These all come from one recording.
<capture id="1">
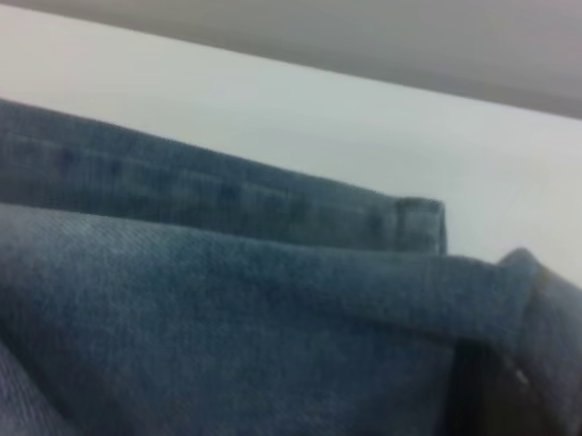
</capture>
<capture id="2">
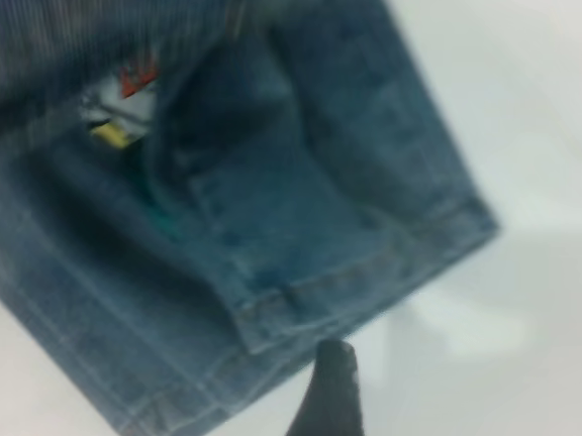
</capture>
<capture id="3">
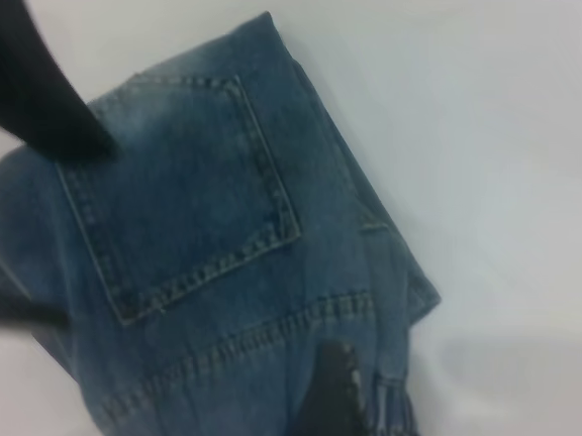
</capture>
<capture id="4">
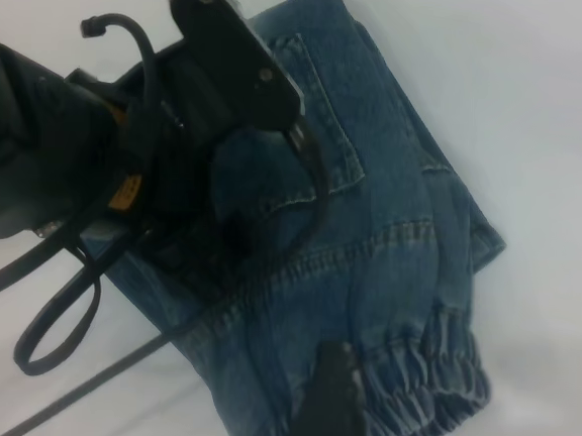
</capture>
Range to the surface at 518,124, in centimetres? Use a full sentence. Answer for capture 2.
The range from the camera to the surface at 518,124 is 27.6 cm.

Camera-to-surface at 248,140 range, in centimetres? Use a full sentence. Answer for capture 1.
The surface at 248,140 lies at roughly 28.6 cm from the camera.

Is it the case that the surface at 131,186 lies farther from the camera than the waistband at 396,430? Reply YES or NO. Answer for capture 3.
YES

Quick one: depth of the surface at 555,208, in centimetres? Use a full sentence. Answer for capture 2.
The distance between the lens and the surface at 555,208 is 27.0 cm.

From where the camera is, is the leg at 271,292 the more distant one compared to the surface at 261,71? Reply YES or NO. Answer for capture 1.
NO

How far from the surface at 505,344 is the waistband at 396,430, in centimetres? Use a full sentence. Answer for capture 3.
The direct distance between the waistband at 396,430 and the surface at 505,344 works out to 8.6 cm.

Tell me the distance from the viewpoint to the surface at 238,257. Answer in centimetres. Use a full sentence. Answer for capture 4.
The distance between the camera and the surface at 238,257 comes out to 35.5 cm.

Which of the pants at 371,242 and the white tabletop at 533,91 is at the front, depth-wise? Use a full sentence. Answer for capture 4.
Between the pants at 371,242 and the white tabletop at 533,91, the one more in the foreground is the pants.

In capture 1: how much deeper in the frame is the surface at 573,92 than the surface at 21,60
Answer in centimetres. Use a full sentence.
Seen from the camera, the surface at 573,92 lies further off than the surface at 21,60 by about 7.4 cm.

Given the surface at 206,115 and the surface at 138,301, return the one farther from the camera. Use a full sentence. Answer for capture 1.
Of the two, the surface at 206,115 and the surface at 138,301, the farther is the surface at 206,115.

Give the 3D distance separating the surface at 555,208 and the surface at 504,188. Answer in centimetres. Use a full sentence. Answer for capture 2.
Measured point to point, the surface at 555,208 and the surface at 504,188 are 2.3 cm apart.

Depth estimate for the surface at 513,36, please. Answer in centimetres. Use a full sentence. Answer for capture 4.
Seen from the camera, the surface at 513,36 lies at a depth of 40.8 cm.

